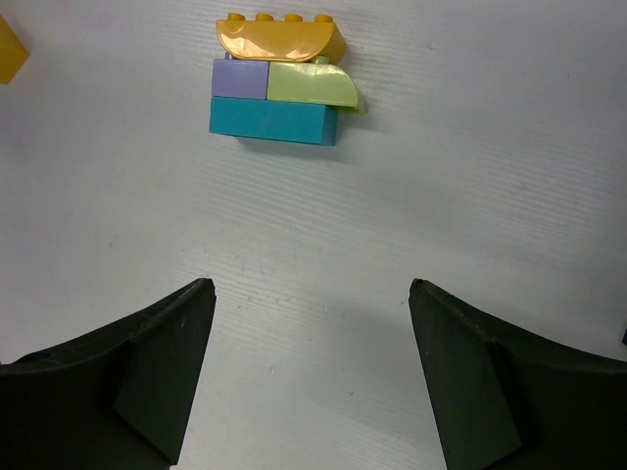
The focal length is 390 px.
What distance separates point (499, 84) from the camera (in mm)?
196

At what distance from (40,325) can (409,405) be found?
0.936 ft

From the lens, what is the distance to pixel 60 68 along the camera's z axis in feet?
0.856

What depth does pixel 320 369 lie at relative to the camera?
0.247 meters

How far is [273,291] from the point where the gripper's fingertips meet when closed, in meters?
0.101

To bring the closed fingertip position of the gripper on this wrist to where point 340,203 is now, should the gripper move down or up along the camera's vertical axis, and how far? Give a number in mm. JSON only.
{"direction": "up", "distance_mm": 38}

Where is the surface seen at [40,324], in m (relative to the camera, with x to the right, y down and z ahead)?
(-0.214, 0.072, 0.303)

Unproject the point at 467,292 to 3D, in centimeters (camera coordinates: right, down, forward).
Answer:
(8.9, 3.3, 21.6)

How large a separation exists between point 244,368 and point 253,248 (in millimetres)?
84

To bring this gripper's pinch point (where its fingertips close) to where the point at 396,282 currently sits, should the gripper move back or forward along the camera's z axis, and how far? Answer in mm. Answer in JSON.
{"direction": "forward", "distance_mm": 76}

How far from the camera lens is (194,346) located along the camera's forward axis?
0.127 meters

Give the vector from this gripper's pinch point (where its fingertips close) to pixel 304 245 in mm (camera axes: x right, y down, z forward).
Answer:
(-4, -14, 87)

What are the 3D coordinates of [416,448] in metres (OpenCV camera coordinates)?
(0.067, 0.134, 0.239)

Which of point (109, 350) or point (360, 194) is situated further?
point (360, 194)

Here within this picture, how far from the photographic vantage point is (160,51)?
24.1 centimetres

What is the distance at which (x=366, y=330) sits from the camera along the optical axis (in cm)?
23.5

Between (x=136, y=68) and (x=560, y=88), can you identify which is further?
(x=136, y=68)

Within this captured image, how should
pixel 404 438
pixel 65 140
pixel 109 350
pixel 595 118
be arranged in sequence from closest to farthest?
pixel 109 350
pixel 595 118
pixel 404 438
pixel 65 140

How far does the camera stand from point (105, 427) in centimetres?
7.4

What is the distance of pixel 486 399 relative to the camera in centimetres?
8.2

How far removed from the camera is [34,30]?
26.2 cm

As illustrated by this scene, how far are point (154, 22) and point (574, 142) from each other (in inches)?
9.85

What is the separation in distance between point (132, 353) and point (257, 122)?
0.143 metres

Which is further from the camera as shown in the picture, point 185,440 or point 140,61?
point 185,440

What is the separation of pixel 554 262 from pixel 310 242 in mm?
134

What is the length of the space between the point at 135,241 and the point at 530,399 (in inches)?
10.15

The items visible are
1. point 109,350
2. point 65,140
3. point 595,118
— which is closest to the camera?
point 109,350
